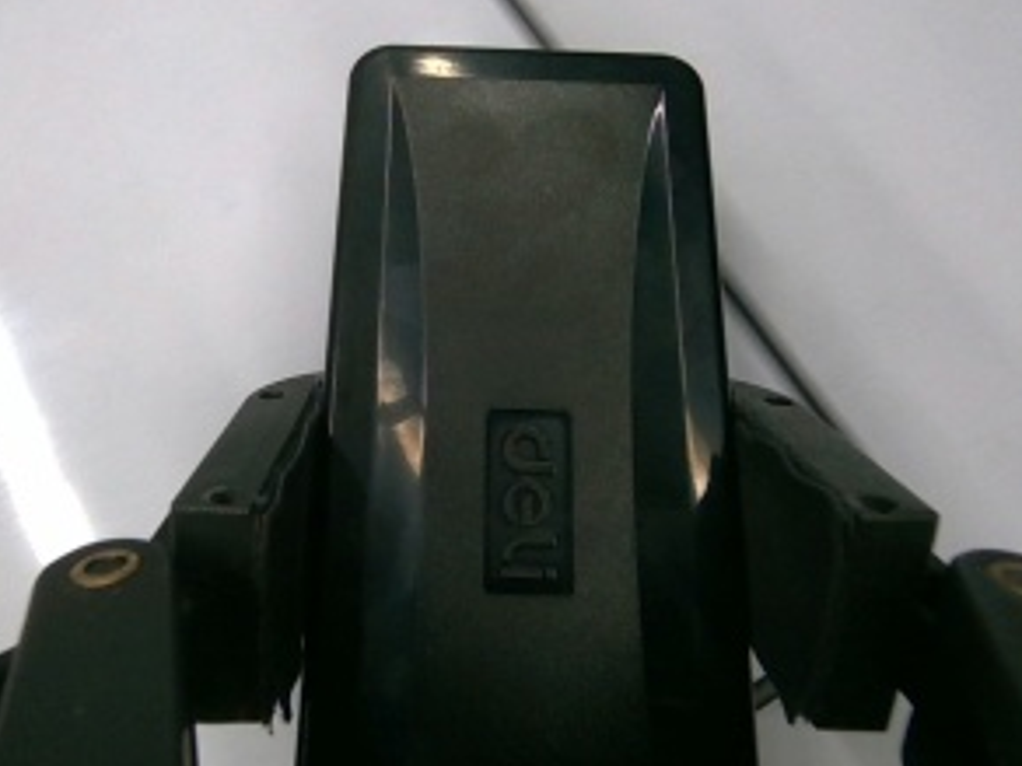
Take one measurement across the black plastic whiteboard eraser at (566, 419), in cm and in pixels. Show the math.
Real size ~ 4.2 cm
Opposite edges: (330, 419), (726, 419)
Size in pixels = 726 - 330 = 396 px
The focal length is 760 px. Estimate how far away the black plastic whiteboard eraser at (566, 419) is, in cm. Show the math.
Distance from the camera = focal length * real size / size in pixels = 760 * 4.2 / 396 = 8.1 cm
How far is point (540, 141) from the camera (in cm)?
8.9
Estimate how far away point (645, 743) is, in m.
0.070
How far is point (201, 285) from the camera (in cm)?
12.8
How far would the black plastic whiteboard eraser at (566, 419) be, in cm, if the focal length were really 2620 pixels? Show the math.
Distance from the camera = focal length * real size / size in pixels = 2620 * 4.2 / 396 = 27.8 cm
